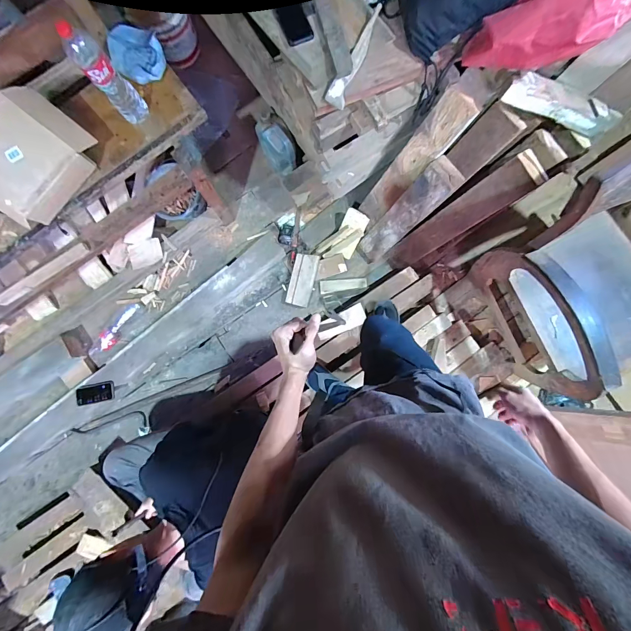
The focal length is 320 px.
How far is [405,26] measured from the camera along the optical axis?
0.874 m

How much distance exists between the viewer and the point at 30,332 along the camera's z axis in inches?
58.56

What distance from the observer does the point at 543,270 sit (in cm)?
95.6

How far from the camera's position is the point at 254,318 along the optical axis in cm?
155.7

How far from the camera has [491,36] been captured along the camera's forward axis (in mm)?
802

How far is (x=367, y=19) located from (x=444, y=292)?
3.520 feet

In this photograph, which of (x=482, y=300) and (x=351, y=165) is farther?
(x=482, y=300)

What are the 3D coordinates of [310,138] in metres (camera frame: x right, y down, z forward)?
(-0.016, -0.589, 1.071)

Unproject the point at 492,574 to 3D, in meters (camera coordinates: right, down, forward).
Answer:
(0.101, 0.148, 0.183)

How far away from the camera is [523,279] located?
113.1 centimetres

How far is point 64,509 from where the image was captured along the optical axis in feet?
4.782

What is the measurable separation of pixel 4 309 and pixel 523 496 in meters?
1.473

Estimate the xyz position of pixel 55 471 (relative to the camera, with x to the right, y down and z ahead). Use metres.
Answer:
(-1.208, 0.723, 1.493)

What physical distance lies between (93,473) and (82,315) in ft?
2.236

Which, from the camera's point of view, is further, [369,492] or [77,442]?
[77,442]

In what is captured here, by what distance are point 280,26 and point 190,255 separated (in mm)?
957

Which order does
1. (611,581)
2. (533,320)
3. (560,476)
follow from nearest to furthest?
1. (611,581)
2. (560,476)
3. (533,320)

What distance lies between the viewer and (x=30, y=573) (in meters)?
1.384

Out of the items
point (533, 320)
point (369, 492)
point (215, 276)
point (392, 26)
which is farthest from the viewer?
point (215, 276)

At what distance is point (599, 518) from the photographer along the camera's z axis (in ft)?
0.652

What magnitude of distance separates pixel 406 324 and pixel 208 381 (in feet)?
3.093

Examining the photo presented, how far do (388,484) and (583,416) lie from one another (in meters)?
1.277
